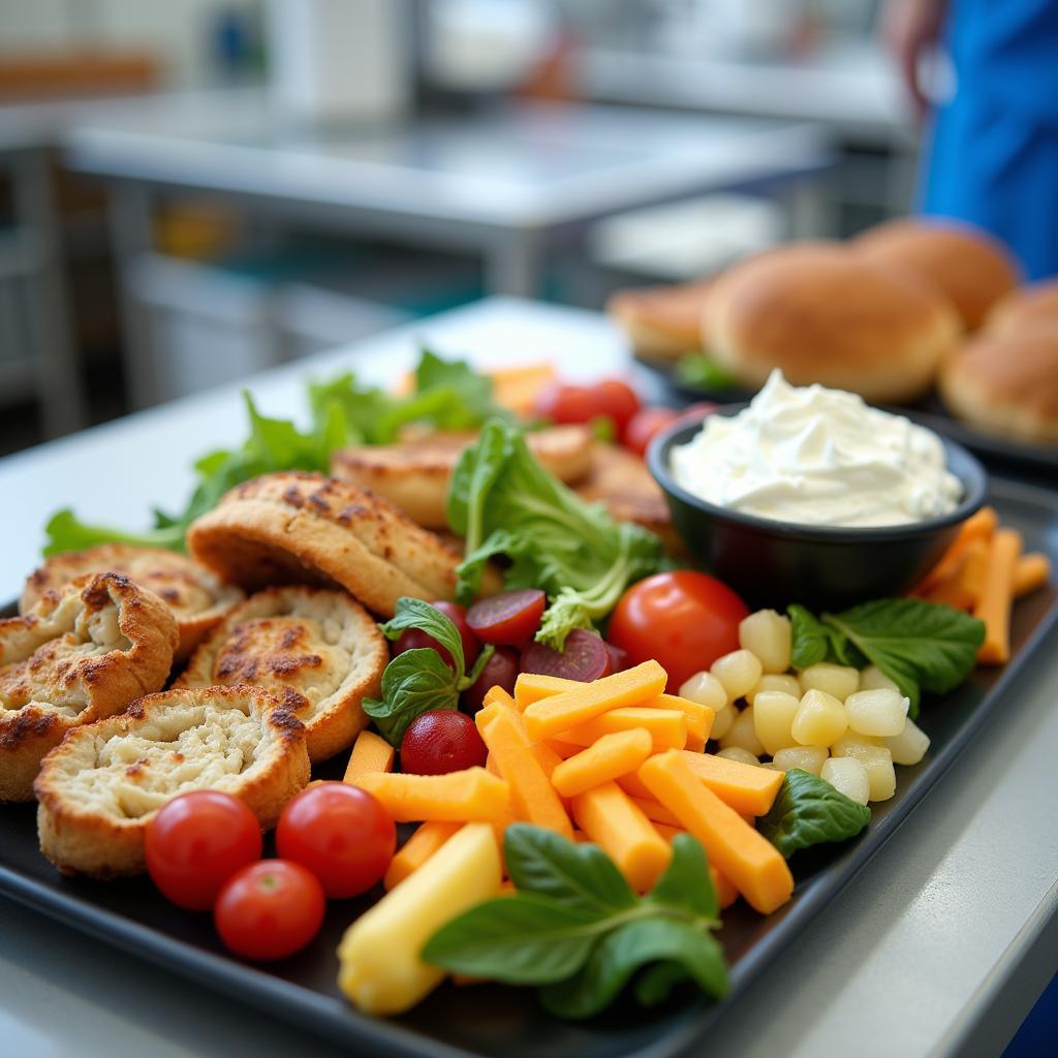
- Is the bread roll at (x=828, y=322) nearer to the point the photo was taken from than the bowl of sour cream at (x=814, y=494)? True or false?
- False
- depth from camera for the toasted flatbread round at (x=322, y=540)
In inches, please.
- Approx. 21.2 in
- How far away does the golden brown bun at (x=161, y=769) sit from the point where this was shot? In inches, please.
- Approx. 18.9 in
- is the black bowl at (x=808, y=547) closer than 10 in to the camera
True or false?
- False
